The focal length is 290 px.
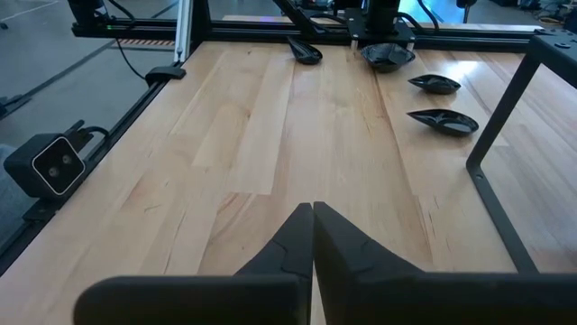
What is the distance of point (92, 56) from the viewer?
260.5 cm

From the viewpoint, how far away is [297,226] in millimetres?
82

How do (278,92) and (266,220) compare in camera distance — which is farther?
(278,92)

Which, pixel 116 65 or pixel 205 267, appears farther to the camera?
pixel 116 65

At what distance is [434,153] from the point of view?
0.335m

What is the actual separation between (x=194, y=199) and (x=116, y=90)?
2.251 m

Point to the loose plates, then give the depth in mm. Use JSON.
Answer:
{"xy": [444, 119], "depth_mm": 366}

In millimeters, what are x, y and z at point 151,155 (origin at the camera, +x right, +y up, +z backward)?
(-153, 11, -330)

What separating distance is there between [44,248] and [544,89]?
66.3 cm

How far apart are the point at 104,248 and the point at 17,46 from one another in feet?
12.149

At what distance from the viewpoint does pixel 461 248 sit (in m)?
0.243

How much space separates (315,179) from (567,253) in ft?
0.719

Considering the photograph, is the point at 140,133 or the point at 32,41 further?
the point at 32,41

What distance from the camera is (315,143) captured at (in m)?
0.348

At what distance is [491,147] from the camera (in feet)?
1.123

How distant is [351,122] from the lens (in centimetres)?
38.1

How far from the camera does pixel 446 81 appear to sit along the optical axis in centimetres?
44.9

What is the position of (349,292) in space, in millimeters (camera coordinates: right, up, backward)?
(14, -29, -65)
